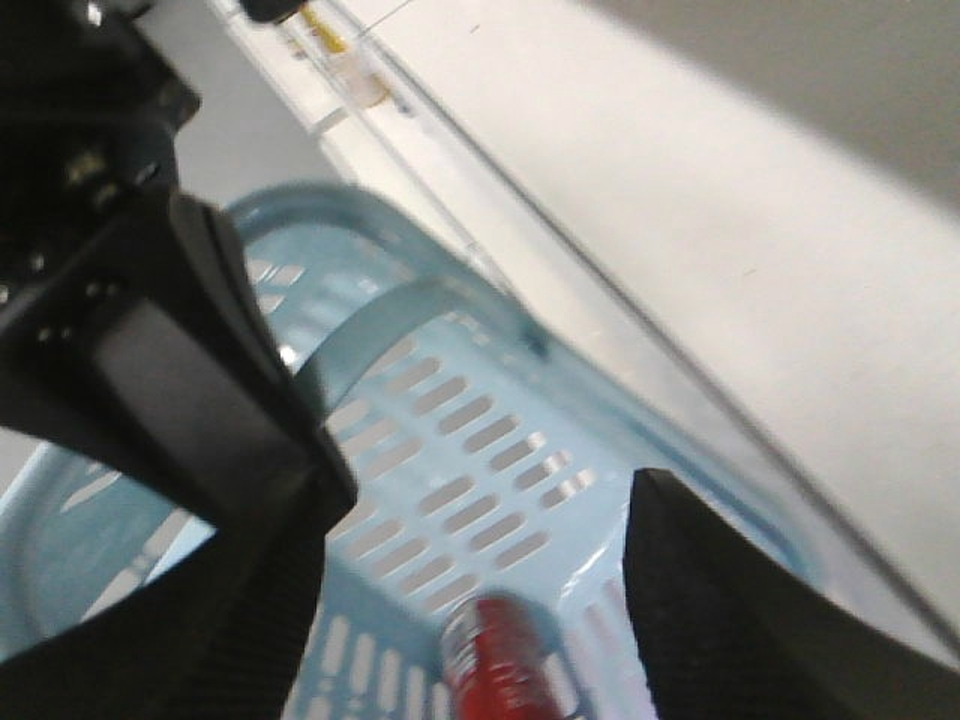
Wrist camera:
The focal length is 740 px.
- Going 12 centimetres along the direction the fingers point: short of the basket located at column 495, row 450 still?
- yep
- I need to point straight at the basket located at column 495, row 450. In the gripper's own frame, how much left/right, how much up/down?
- right 1.1 centimetres, down 12.0 centimetres
